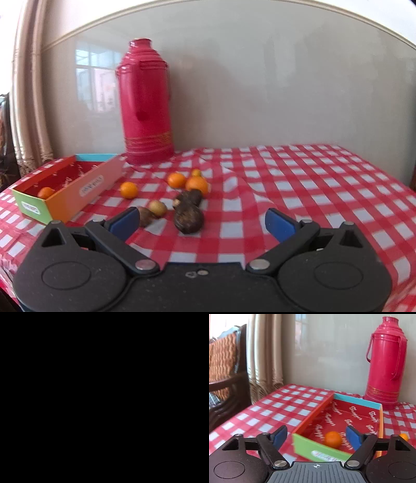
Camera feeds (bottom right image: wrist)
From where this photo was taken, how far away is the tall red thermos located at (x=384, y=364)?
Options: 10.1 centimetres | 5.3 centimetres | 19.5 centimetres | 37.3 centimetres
37.3 centimetres
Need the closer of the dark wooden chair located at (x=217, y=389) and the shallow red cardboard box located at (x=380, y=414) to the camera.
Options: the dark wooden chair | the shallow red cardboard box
the shallow red cardboard box
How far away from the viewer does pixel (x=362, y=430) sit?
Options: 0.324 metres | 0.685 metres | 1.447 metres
0.324 metres
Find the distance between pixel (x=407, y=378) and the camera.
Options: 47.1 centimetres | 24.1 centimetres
47.1 centimetres
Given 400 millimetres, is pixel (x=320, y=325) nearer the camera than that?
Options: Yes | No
No
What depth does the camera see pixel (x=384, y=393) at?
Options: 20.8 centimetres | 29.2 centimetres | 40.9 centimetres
40.9 centimetres
